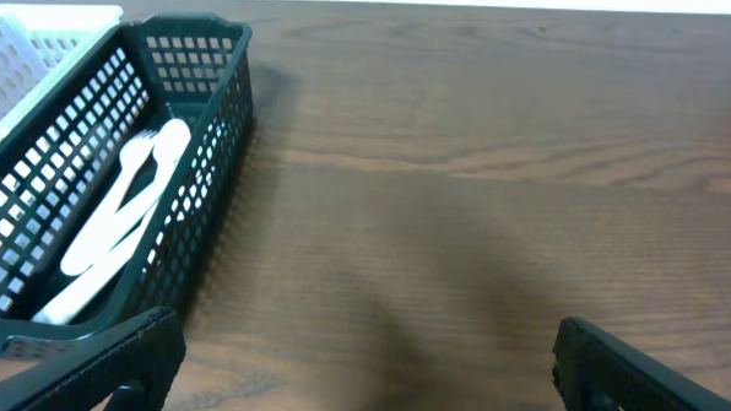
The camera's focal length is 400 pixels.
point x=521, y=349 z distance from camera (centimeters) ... 25.4
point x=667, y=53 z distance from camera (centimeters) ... 48.1
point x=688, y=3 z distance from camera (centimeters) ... 54.1
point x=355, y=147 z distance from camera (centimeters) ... 37.5
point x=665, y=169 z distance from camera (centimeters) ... 35.5
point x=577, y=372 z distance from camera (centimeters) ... 8.7
